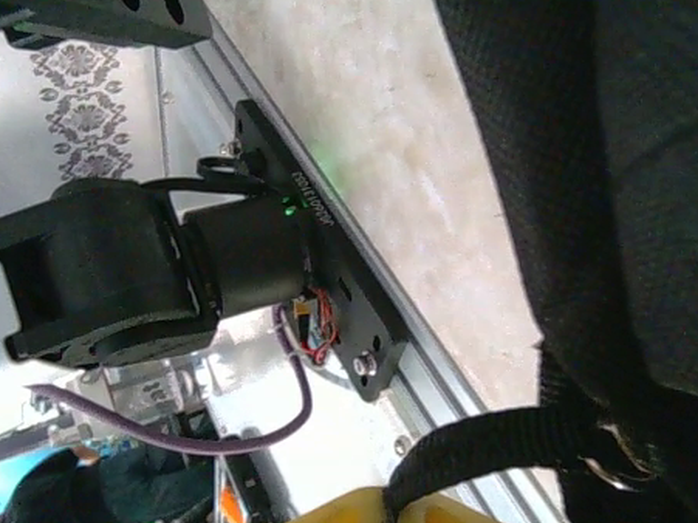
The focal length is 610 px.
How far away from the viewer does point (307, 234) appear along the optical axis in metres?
0.337

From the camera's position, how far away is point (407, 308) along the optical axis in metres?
0.286

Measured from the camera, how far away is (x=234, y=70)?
0.411m

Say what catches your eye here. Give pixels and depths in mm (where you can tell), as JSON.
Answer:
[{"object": "black webbing strap", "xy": [505, 449], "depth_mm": 76}, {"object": "metal ring", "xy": [621, 457]}]

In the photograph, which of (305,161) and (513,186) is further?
(305,161)

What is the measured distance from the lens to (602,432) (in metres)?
0.074

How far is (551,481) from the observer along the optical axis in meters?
0.220

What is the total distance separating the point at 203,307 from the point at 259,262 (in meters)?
0.036

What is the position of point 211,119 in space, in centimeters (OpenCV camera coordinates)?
(-10.5, -10.9, 48.2)

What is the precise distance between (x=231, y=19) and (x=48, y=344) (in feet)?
0.756

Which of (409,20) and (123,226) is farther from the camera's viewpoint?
(123,226)

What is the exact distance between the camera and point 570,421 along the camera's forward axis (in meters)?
0.075

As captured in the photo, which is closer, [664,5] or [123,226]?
[664,5]

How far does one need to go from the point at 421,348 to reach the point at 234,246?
109mm

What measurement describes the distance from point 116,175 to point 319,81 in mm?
431

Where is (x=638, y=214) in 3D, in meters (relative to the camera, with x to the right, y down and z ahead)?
(0.026, -0.004, 0.053)

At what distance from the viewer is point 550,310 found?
6.3 centimetres

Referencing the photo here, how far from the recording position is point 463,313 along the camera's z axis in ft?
0.801
